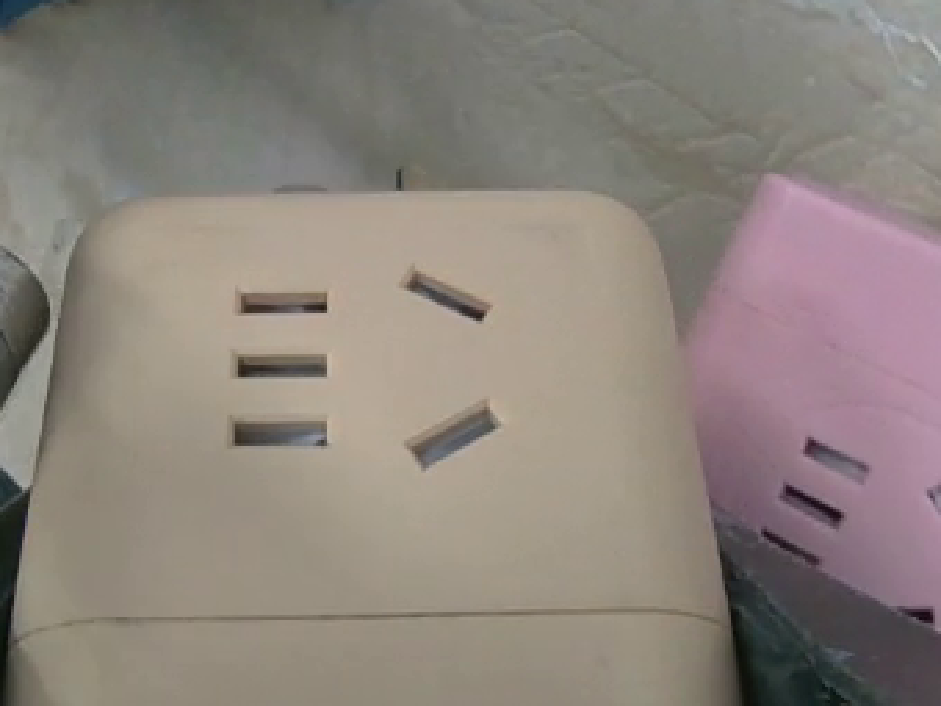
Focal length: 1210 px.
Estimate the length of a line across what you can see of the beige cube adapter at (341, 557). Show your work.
Real span ≈ 5.4 cm
Endpoints: (23, 557), (715, 557)
Apparent span = 715 - 23 = 692 px
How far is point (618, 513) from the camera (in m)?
0.094
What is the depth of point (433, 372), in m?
0.101
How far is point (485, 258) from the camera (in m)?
0.108
